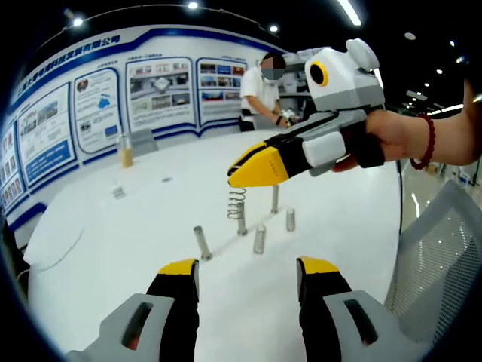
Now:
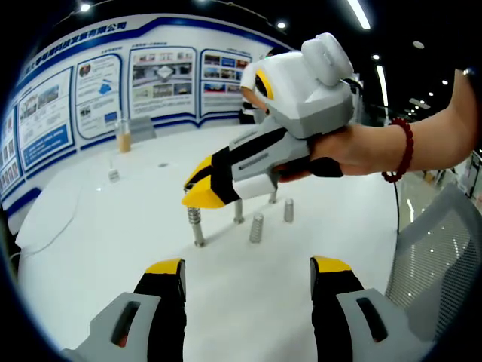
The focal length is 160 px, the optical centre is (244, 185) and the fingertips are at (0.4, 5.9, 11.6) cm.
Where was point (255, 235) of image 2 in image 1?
[258, 246]
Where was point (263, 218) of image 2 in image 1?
[265, 229]
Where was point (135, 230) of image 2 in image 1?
[144, 245]
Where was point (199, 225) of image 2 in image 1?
[205, 241]
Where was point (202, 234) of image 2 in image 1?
[208, 249]
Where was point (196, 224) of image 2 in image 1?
[201, 240]
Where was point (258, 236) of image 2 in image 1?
[262, 247]
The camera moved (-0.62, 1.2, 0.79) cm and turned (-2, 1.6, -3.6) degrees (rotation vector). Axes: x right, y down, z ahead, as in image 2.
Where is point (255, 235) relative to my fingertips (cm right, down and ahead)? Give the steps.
In image 1: (258, 246)
Lens distortion: small
With the camera's turn undone = (258, 246) rotated by (2, -1.6, 3.6) degrees = (250, 240)
Disparity in x = 250 - 255 = -5 px, too small to triangulate
Estimated depth ≈ 21.8 cm
Right of the camera ≈ 1.5 cm
Down from the camera ≈ 7.1 cm
Offset = (right, down, depth) - fingertips = (1.5, 7.1, 21.8) - (0.4, 5.9, 11.6) = (1.1, 1.2, 10.2) cm
Between the fingers? no
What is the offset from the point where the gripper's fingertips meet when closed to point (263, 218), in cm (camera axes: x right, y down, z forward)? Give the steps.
In image 1: (265, 229)
Lens distortion: small
With the camera's turn undone = (265, 229) rotated by (2, -1.6, 3.6) degrees = (258, 224)
Disparity in y = 224 - 218 = 6 px, too small to triangulate
Estimated depth ≈ 25.1 cm
Right of the camera = (x - centre x) * depth / focal length = (263 - 244) * 25.1 / 160 = 3.0 cm
Down from the camera = (y - centre y) * depth / focal length = (218 - 185) * 25.1 / 160 = 5.2 cm
Offset = (right, down, depth) - fingertips = (3.0, 5.2, 25.1) - (0.4, 5.9, 11.6) = (2.6, -0.7, 13.5) cm
Between the fingers? no
